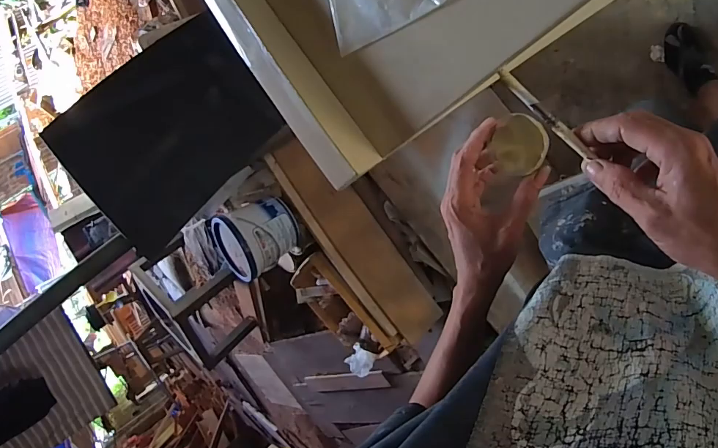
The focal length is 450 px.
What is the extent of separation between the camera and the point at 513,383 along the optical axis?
0.816 feet

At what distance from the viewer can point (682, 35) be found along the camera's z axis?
0.831 metres

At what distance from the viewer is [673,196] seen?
0.214m

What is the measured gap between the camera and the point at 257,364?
2.799 metres

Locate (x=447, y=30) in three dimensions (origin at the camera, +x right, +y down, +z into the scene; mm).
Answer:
(30, -67, 145)

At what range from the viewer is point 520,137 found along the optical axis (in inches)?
15.27

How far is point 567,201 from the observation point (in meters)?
0.515

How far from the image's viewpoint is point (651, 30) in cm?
91.2

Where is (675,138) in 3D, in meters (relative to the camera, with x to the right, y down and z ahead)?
(0.183, -0.045, 0.211)

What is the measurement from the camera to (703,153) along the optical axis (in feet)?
0.661

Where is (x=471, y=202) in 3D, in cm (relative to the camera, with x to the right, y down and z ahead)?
(9.9, -1.9, 39.0)

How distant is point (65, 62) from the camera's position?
2.400m

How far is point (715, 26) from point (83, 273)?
1.702 m

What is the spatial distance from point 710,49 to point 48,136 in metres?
1.703

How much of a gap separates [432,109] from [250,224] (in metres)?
1.100
